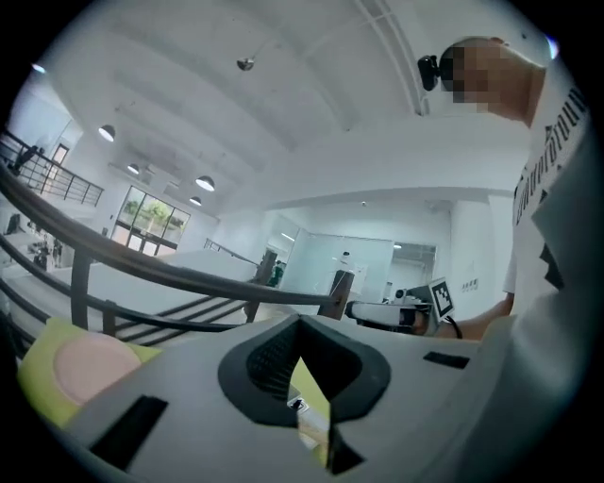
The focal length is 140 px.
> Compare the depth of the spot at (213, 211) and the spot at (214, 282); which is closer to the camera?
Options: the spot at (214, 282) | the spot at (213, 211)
the spot at (214, 282)
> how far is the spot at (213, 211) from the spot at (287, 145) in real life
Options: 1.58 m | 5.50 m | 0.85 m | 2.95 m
5.50 m
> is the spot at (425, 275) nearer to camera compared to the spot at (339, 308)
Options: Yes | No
No
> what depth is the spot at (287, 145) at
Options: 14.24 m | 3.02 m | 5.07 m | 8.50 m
3.02 m
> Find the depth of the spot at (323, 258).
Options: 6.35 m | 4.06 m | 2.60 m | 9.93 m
4.06 m
